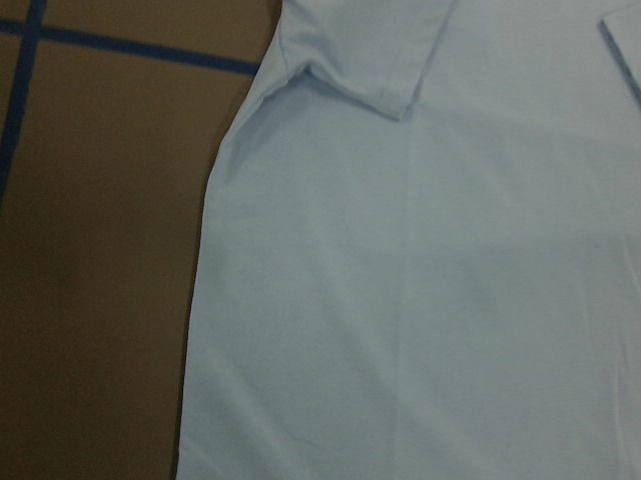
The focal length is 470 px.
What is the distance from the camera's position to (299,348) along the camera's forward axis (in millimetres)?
303

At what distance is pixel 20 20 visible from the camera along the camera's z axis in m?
0.29

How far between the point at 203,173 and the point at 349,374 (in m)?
0.16

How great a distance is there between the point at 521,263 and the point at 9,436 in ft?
1.14

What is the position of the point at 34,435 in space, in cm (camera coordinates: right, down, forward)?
(-16.5, 11.2, 26.7)

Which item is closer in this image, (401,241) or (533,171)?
(401,241)

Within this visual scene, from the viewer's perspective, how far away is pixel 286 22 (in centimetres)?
32.3

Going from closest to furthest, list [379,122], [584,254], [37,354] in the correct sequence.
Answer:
[37,354]
[379,122]
[584,254]

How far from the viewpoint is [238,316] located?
0.30 meters

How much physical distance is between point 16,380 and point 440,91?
0.33 meters

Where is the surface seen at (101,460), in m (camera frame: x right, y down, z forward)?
(-0.129, 0.128, 0.273)

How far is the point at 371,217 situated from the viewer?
32.1 centimetres

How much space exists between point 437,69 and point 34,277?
0.998 feet

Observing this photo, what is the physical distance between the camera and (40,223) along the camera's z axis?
0.28m

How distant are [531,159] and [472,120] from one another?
0.179ft

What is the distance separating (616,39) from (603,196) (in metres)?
0.14

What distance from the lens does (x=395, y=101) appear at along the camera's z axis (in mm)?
333

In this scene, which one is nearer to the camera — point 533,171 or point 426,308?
point 426,308

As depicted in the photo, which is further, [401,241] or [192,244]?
[401,241]

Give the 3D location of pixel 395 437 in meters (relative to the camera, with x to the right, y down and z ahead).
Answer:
(0.049, 0.130, 0.309)

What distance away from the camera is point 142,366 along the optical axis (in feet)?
0.93

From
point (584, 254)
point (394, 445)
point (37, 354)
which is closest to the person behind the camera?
point (37, 354)

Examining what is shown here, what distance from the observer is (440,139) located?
33.7 centimetres
